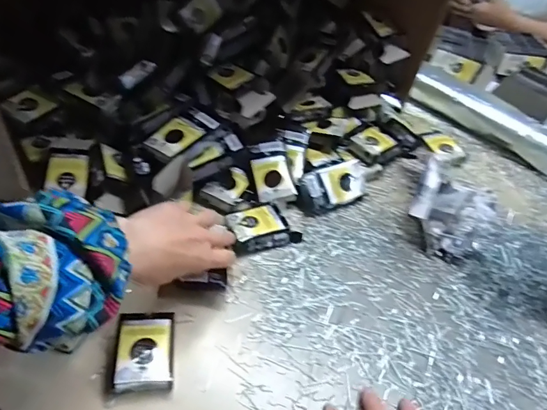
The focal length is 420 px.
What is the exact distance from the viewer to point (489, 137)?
2.535 feet

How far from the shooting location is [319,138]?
632 mm

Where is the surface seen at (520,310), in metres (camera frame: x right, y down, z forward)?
(0.290, 0.124, 0.496)

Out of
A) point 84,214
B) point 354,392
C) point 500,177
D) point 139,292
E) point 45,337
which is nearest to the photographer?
point 45,337

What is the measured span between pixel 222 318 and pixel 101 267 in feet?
0.627

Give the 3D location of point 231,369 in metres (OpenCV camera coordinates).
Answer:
(-0.041, 0.162, 0.417)

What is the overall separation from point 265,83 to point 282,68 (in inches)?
3.57

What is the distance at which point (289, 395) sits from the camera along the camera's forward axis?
408 millimetres

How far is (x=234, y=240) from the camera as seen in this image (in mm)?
509

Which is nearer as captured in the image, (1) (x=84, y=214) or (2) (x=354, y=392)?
(1) (x=84, y=214)

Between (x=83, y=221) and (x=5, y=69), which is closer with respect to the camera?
(x=83, y=221)

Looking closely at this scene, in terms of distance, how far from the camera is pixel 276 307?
47.6cm

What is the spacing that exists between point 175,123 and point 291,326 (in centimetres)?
28.4

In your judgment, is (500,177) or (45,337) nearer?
(45,337)

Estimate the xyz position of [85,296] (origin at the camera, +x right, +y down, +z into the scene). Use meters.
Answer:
(-0.129, 0.063, 0.290)

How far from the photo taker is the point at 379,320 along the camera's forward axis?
47.7 cm

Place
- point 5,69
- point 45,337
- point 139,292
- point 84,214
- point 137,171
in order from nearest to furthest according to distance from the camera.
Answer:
point 45,337 → point 84,214 → point 139,292 → point 137,171 → point 5,69

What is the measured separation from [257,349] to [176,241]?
0.145 meters

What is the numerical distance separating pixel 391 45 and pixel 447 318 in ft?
1.427

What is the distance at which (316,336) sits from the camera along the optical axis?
45.5 centimetres

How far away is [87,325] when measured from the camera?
0.290m

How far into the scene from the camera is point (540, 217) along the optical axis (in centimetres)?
64.7

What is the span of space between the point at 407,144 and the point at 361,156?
9.6 centimetres
